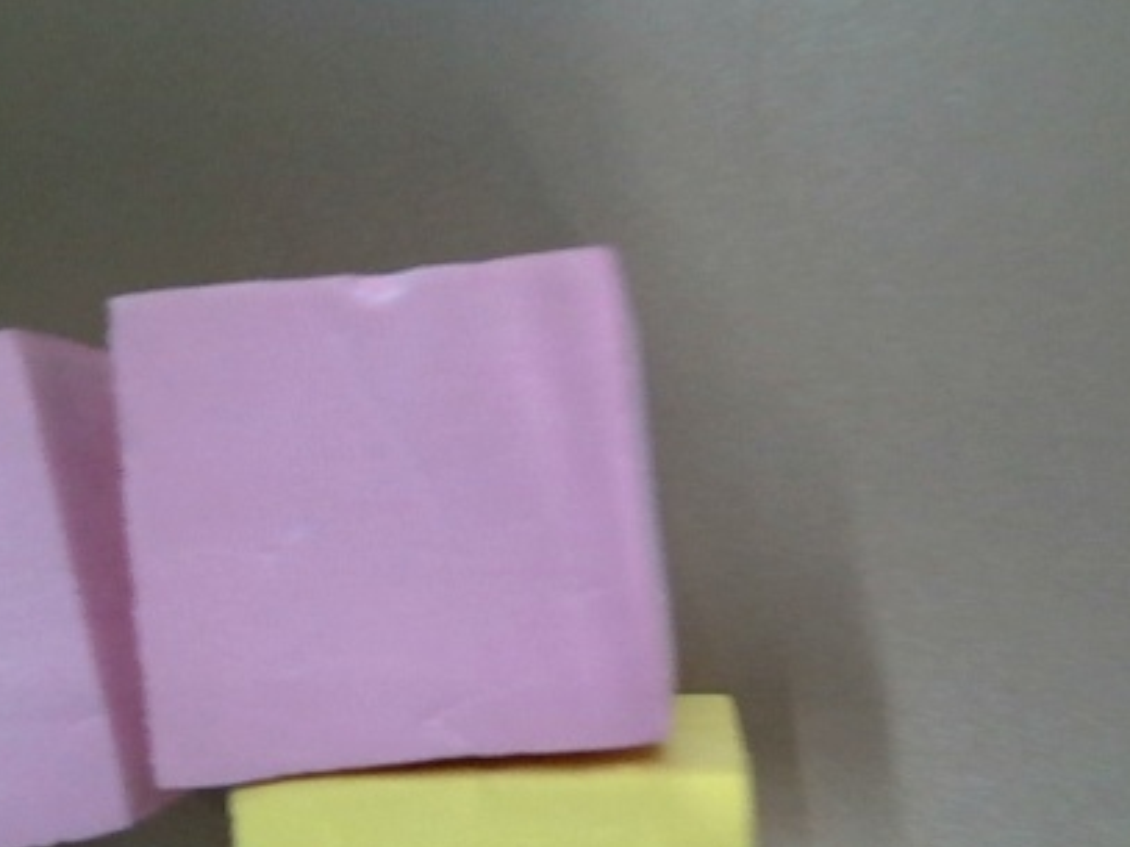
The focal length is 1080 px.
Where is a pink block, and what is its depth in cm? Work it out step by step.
Pixel: (390, 473)
Endpoints: (132, 545), (651, 493)
Span in pixels = sqrt((651 - 132)^2 + (545 - 493)^2) = 522 px
True span ≈ 6.2 cm
Depth = focal length * true span / span in pixels = 1080 * 6.2 / 522 = 12.8 cm
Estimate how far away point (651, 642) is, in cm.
12.6
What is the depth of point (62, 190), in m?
0.193
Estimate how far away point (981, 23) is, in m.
0.188
